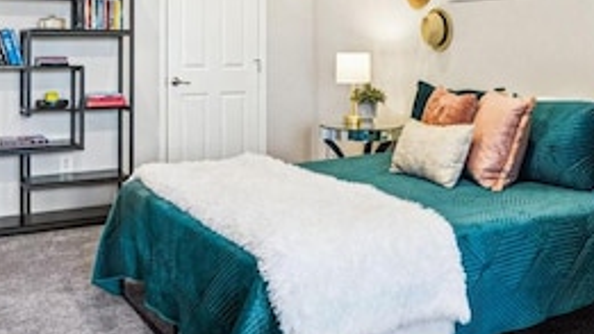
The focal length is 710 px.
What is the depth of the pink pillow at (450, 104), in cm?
364.8
